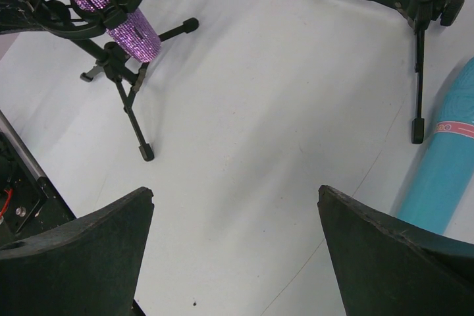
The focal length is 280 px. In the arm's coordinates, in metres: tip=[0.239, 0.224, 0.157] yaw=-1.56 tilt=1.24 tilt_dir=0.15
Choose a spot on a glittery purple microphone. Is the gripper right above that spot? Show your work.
Glittery purple microphone: pixel (133, 34)
Spot straight below the gripper: (291, 220)
Gap right in the picture: about -0.120 m
Gap up in the picture: about 0.171 m
Picture right, in the arm's axes = (cos(yaw), sin(yaw)) = (cos(-1.56), sin(-1.56)) = (0.011, -1.000)
Picture up, in the arm's axes = (-sin(yaw), cos(yaw)) = (1.000, 0.011)
Move = gap right * picture right + gap up * picture up = -0.120 * (0.011, -1.000) + 0.171 * (1.000, 0.011) = (0.170, 0.122) m
Target = tip + move = (0.239, 0.224) + (0.170, 0.122) = (0.409, 0.346) m
Distance to move = sqrt(0.170^2 + 0.122^2) = 0.209 m
Lined up (within 0.02 m)? 0.209 >= 0.02, so no
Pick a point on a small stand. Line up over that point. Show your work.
Small stand: pixel (110, 56)
Spot straight below the gripper: (291, 220)
Gap right in the picture: about -0.192 m
Gap up in the picture: about 0.195 m
Picture right, in the arm's axes = (cos(yaw), sin(yaw)) = (cos(-1.56), sin(-1.56)) = (0.011, -1.000)
Picture up, in the arm's axes = (-sin(yaw), cos(yaw)) = (1.000, 0.011)
Move = gap right * picture right + gap up * picture up = -0.192 * (0.011, -1.000) + 0.195 * (1.000, 0.011) = (0.193, 0.194) m
Target = tip + move = (0.239, 0.224) + (0.193, 0.194) = (0.432, 0.418) m
Distance to move = sqrt(0.193^2 + 0.194^2) = 0.274 m
Already lined up (within 0.02 m)? 0.274 >= 0.02, so no
